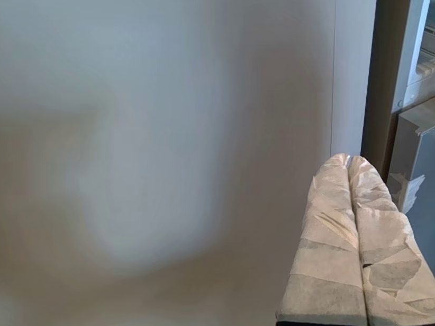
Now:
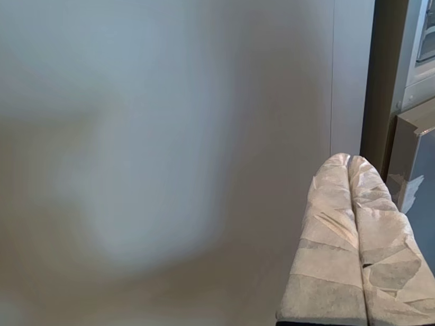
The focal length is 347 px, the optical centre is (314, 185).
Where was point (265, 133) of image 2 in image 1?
[266, 132]
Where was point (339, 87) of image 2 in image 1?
[340, 86]
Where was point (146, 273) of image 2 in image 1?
[147, 272]
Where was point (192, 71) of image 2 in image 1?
[192, 70]
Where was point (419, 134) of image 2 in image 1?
[421, 134]
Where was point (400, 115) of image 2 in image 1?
[402, 114]
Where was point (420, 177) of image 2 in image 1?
[421, 176]
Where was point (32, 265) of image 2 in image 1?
[31, 265]
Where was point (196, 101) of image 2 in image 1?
[196, 100]
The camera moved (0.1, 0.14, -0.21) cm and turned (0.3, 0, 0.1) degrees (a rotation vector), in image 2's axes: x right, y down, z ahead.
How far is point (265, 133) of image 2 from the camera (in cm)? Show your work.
Same point in image 1: (266, 132)
Lens distortion: small
Without the rotation = (266, 132) rotated by (-0.3, 0, -0.1) degrees = (266, 134)
Disparity in x = 266 - 265 = 1 px, too small to triangulate
Depth ~ 43.1 cm
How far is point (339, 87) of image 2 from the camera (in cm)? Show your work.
Same point in image 1: (340, 86)
Lens distortion: small
Without the rotation = (340, 86) rotated by (-0.3, 0, -0.1) degrees = (340, 88)
Disparity in x = 340 - 339 = 1 px, too small to triangulate
Depth ~ 46.8 cm
